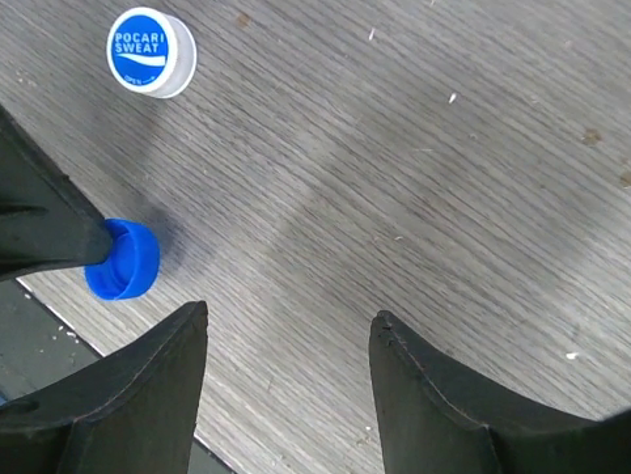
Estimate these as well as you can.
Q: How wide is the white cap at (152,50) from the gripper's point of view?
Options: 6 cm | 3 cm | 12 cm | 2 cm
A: 3 cm
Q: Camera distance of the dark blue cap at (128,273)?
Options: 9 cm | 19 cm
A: 19 cm
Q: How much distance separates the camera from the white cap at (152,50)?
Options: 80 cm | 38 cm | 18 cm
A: 18 cm
